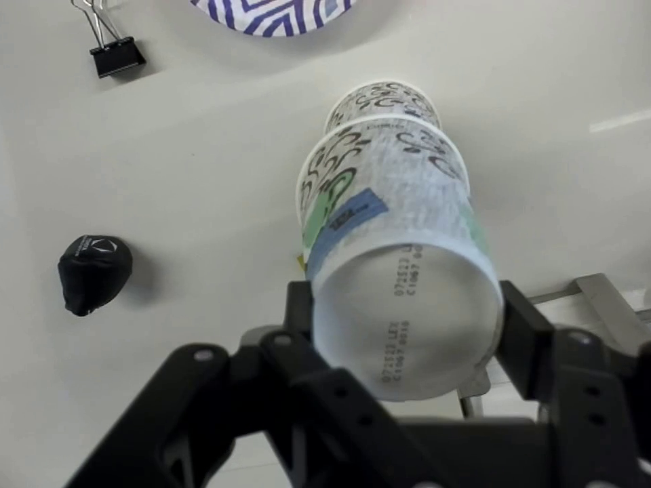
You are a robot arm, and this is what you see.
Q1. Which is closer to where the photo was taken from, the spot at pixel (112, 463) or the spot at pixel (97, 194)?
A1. The spot at pixel (112, 463)

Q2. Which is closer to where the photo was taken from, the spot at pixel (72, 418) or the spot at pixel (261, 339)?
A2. The spot at pixel (261, 339)

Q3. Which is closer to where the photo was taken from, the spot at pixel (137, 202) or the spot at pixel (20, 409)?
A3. The spot at pixel (137, 202)

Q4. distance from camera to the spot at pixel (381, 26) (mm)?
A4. 341 mm

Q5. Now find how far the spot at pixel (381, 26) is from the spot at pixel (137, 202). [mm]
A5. 240 mm

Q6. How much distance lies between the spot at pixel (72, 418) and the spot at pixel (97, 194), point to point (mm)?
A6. 291 mm

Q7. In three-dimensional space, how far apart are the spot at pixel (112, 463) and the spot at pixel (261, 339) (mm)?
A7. 47 mm

